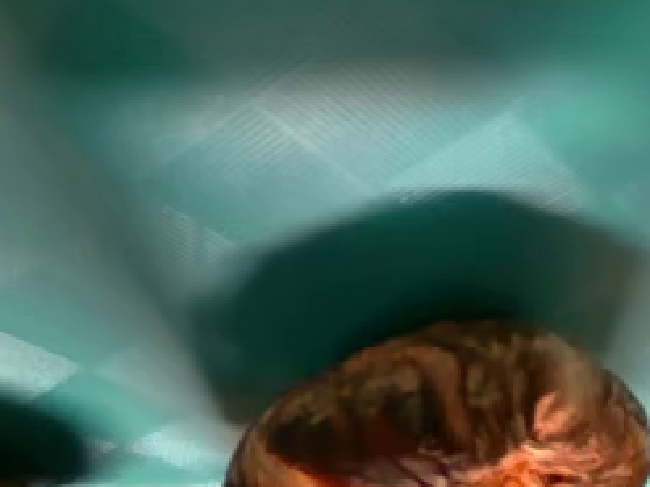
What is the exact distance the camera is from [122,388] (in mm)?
90

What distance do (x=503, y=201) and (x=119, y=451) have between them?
5.7cm

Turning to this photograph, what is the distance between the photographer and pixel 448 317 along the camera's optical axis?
8.0cm

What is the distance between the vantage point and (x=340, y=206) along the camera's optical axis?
69 mm

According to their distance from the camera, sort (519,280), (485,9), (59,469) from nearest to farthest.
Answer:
(485,9) < (519,280) < (59,469)

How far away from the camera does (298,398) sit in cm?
7.7

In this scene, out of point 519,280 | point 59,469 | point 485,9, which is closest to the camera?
point 485,9

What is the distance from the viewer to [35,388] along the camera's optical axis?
90mm

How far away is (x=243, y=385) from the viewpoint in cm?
9.0

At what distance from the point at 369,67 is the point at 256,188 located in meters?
0.01

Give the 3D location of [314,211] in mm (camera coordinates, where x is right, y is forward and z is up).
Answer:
(-1, 69, 3)

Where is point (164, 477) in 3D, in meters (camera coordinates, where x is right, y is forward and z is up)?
(-0.019, 0.107, -0.029)

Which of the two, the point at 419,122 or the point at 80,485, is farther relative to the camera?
the point at 80,485

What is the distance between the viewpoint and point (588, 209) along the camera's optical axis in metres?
0.07

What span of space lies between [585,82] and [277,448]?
0.04 m

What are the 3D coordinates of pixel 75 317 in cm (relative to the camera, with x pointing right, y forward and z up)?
(-2.2, 8.1, -0.7)

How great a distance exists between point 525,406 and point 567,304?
0.01 metres

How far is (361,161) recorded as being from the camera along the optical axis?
6.5 cm

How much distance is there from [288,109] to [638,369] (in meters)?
0.05

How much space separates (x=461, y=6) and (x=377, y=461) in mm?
38

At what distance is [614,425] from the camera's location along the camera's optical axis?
0.07 metres

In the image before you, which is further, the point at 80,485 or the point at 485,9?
the point at 80,485

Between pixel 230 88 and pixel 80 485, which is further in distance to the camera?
pixel 80 485
